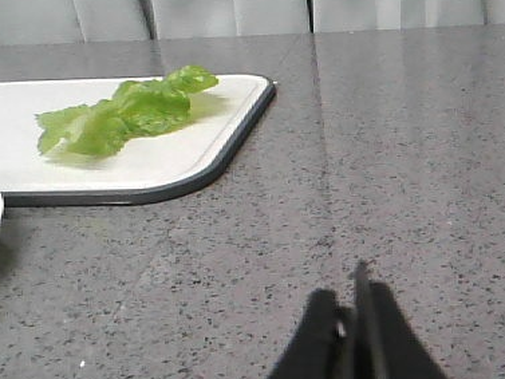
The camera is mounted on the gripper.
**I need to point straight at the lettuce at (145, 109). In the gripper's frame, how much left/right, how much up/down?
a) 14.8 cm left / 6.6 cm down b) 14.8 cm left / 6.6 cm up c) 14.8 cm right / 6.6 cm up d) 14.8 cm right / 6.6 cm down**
a

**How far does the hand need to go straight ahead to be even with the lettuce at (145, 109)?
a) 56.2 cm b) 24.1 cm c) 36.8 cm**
c

